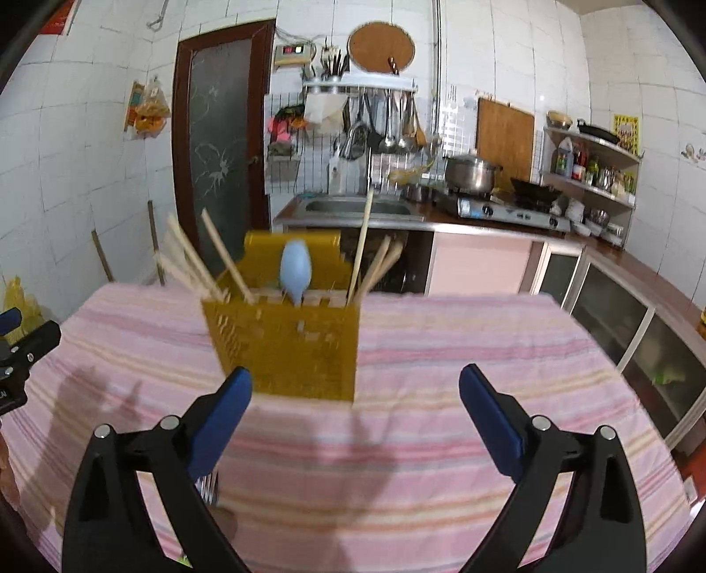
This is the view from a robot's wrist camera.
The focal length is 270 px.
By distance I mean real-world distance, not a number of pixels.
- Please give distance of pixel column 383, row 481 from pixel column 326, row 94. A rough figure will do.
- 1.44 m.
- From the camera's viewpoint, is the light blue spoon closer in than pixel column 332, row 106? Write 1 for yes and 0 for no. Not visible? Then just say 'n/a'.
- 1.
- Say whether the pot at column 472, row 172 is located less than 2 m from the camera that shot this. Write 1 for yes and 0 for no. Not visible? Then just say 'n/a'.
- 1.
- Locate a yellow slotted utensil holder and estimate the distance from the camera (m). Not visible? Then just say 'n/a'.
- column 287, row 348, 0.25 m
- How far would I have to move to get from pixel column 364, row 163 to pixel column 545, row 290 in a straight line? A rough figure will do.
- 1.17 m.
